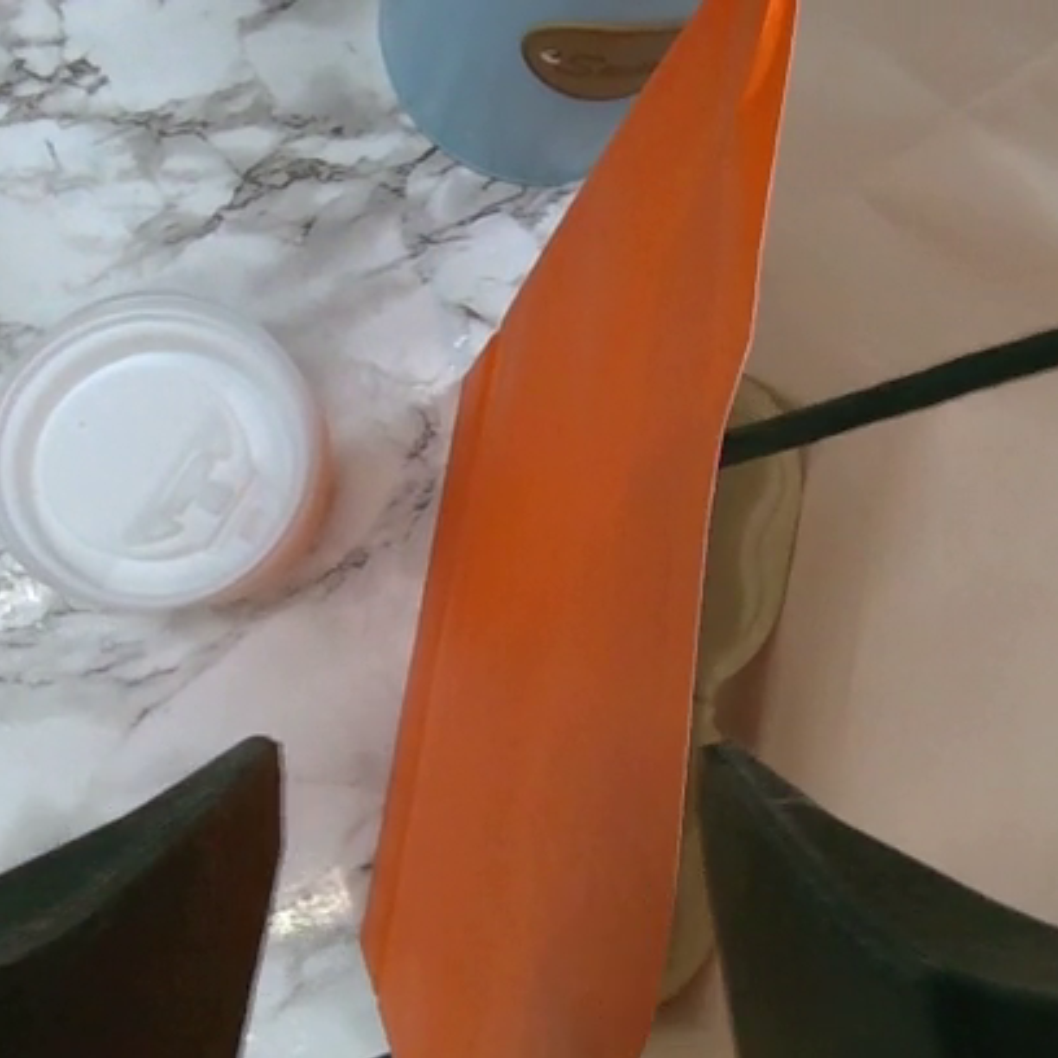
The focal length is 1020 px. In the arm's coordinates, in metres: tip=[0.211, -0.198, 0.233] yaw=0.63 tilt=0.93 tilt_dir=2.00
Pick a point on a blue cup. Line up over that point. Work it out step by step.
Blue cup: pixel (522, 89)
Where the gripper would land: (360, 704)
Error right in the picture ≈ 0.043 m
Error up in the picture ≈ 0.193 m
Picture right, in the arm's axes = (cos(yaw), sin(yaw)) = (cos(0.63), sin(0.63)) = (0.808, 0.589)
Picture up, in the arm's axes = (-sin(yaw), cos(yaw)) = (-0.589, 0.808)
Move = error right · picture right + error up · picture up = 0.043 · (0.808, 0.589) + 0.193 · (-0.589, 0.808) = (-0.079, 0.181) m
New position = tip + move = (0.211, -0.198) + (-0.079, 0.181) = (0.132, -0.017) m
Distance to move = √((-0.079)² + 0.181²) = 0.197 m
Lined up already (within 0.02 m)? 0.197 ≥ 0.02, so no
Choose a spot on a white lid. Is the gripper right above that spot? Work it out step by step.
White lid: pixel (154, 439)
Where the gripper would land: (360, 704)
Error right in the picture ≈ -0.066 m
Error up in the picture ≈ 0.081 m
Picture right, in the arm's axes = (cos(yaw), sin(yaw)) = (cos(0.63), sin(0.63)) = (0.808, 0.589)
Picture up, in the arm's axes = (-sin(yaw), cos(yaw)) = (-0.589, 0.808)
Move = error right · picture right + error up · picture up = -0.066 · (0.808, 0.589) + 0.081 · (-0.589, 0.808) = (-0.101, 0.027) m
New position = tip + move = (0.211, -0.198) + (-0.101, 0.027) = (0.110, -0.171) m
Distance to move = √((-0.101)² + 0.027²) = 0.105 m
Lined up (within 0.02 m)? 0.105 ≥ 0.02, so no
